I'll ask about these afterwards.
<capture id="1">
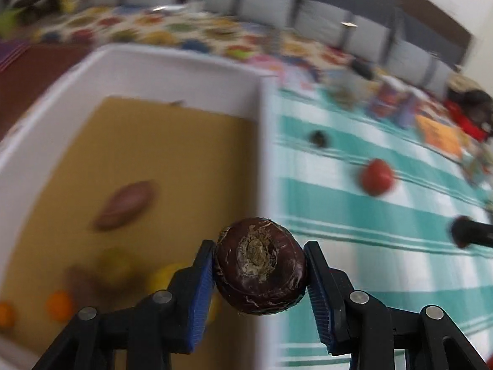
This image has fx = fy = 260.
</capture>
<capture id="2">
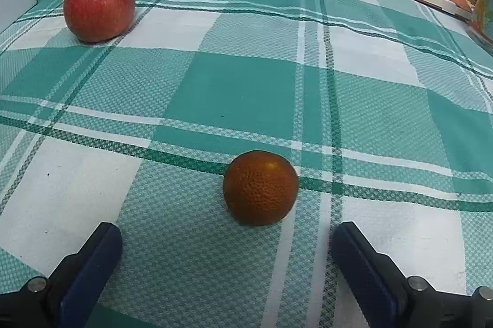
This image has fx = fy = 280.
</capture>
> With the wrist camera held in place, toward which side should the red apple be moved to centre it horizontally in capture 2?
Right.
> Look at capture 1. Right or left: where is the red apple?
Right.
